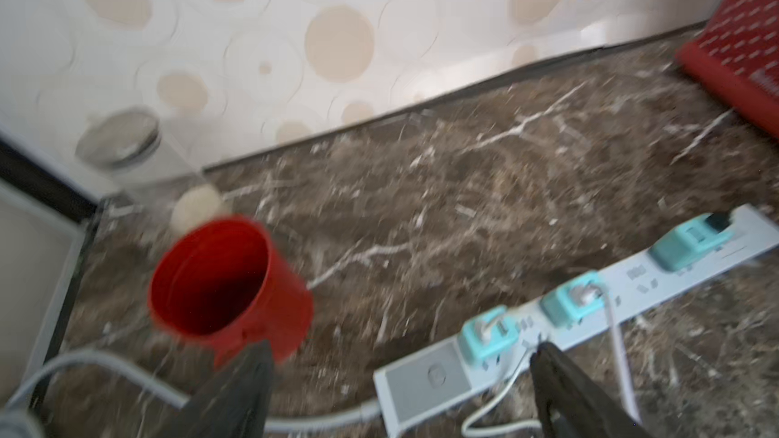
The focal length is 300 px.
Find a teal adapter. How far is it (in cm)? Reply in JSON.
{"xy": [694, 238], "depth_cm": 26.3}
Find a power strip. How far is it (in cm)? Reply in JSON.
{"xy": [431, 380], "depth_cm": 25.7}
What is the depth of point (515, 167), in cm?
42.0
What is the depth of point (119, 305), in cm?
34.9
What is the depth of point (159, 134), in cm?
29.6
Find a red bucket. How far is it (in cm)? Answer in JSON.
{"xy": [228, 297], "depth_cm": 31.0}
